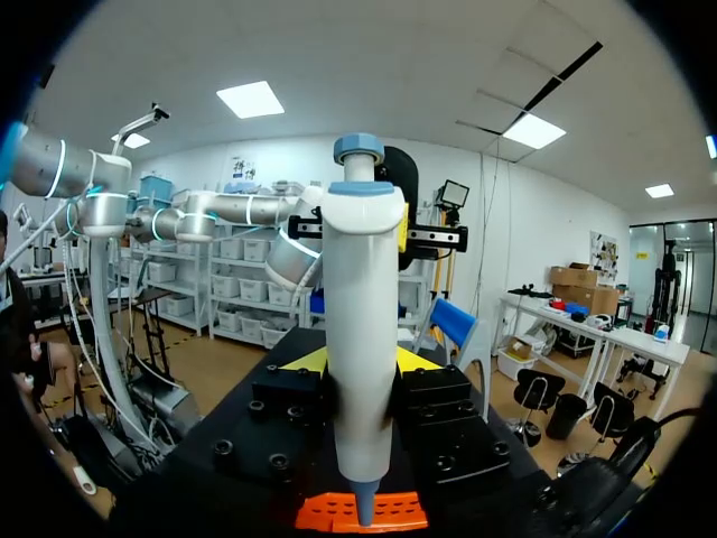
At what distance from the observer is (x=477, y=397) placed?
1.786 ft

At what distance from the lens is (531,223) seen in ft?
8.918

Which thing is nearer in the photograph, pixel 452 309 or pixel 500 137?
pixel 452 309

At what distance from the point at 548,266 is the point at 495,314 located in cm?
117.2

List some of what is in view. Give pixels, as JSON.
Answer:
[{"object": "pipette", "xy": [360, 279]}]

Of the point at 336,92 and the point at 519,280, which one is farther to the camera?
the point at 519,280

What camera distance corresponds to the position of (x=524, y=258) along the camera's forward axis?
107.50 inches

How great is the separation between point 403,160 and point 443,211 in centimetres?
196.5

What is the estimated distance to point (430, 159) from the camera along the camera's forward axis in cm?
271.0

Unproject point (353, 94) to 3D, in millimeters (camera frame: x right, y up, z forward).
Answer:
(-95, 1597, 1851)

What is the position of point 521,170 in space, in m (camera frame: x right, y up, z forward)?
(2.307, 1.329, 2.704)

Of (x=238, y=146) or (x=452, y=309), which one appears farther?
(x=238, y=146)

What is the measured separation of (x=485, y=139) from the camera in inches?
91.40

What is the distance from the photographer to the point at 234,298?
2.248 m

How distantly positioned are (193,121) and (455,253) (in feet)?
12.234

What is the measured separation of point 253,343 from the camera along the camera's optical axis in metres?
2.397

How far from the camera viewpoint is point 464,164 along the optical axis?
2.707 m

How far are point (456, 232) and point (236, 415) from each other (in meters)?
0.561
